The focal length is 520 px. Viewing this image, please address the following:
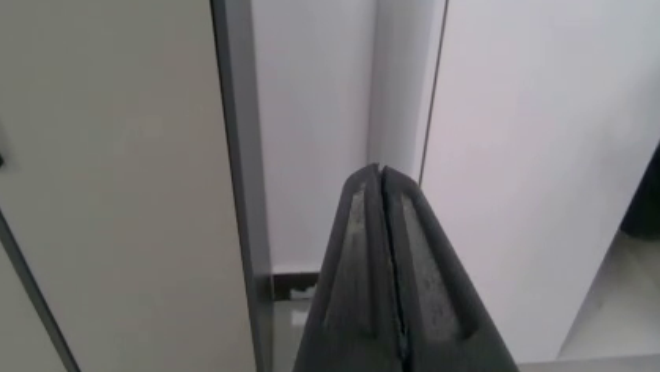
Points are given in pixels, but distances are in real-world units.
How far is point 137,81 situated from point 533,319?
0.55 metres

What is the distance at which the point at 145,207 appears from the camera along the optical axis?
0.51 metres

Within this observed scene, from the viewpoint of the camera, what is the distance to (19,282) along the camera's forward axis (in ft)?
1.81

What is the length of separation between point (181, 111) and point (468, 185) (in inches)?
11.40

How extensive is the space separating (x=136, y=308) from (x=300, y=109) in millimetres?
346

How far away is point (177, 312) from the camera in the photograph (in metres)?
0.60

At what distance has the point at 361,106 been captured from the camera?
75.0 centimetres

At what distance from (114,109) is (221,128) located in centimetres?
9.2

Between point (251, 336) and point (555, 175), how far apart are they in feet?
1.33

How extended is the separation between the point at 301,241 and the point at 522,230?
42.3cm

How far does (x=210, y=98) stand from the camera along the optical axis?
45.4 cm

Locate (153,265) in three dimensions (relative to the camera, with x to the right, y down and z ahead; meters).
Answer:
(-0.190, 0.087, 0.553)

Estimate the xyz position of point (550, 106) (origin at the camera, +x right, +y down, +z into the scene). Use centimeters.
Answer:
(20.7, -7.4, 47.9)

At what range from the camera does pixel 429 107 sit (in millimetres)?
472

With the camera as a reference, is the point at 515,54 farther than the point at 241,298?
No

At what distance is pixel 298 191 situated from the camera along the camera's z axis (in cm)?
83.1

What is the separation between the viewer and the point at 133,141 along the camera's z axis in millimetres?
469

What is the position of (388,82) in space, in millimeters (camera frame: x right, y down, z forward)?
(68, -119, 600)

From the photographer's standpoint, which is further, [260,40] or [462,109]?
[260,40]

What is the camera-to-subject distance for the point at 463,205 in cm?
54.0

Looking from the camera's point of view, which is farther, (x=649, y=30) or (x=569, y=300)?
(x=569, y=300)
